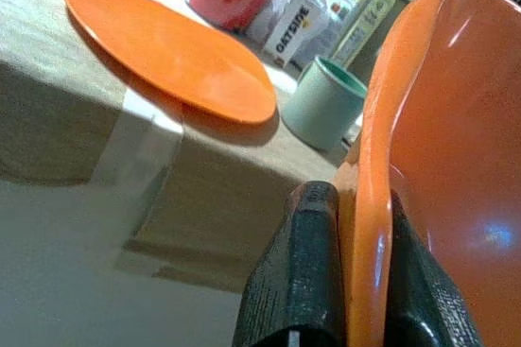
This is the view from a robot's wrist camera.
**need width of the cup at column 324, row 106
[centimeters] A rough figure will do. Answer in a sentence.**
A gripper closing on the cup at column 324, row 106 needs an opening of about 8 cm.

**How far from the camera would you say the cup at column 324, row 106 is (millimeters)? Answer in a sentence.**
From the lens, the cup at column 324, row 106 is about 422 mm away.

